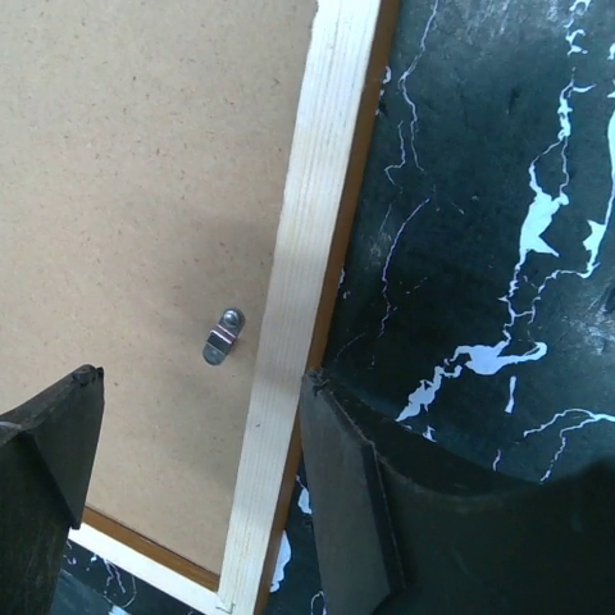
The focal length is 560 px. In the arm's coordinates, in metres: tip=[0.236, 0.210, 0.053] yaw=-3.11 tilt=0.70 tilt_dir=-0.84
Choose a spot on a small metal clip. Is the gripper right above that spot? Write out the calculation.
Small metal clip: at (231, 323)
Going straight down, the gripper lands at: (252, 334)
Gap right in the picture ≈ -0.006 m
Gap up in the picture ≈ 0.003 m
Picture right, in the arm's axes = (cos(yaw), sin(yaw)) = (cos(-3.11), sin(-3.11)) = (-1.000, -0.032)
Picture up, in the arm's axes = (-sin(yaw), cos(yaw)) = (0.032, -1.000)
Move = gap right · picture right + gap up · picture up = -0.006 · (-1.000, -0.032) + 0.003 · (0.032, -1.000) = (0.006, -0.003) m
Goal = tip + move = (0.236, 0.210) + (0.006, -0.003) = (0.242, 0.207) m
Length of the move = √(0.006² + (-0.003)²) = 0.007 m
Lined up (within 0.02 m)? 0.007 < 0.02, so yes
